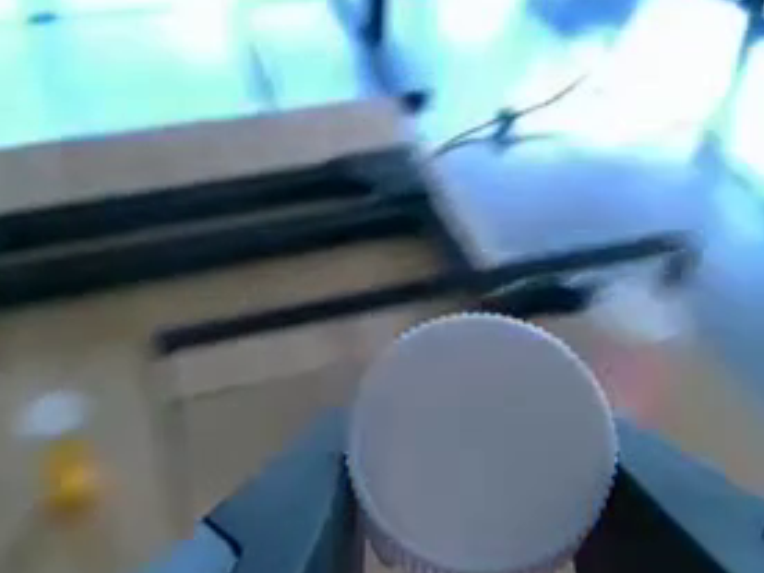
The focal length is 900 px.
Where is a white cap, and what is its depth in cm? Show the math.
Location: (485, 433)
Edges: (377, 555), (575, 357)
Apparent span = sqrt((575 - 377)**2 + (555 - 357)**2) = 280 px
Real span ~ 2.7 cm
Distance = focal length * real span / apparent span = 900 * 2.7 / 280 = 8.7 cm
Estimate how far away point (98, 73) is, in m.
2.529
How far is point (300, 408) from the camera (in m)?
0.309
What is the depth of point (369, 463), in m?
0.084
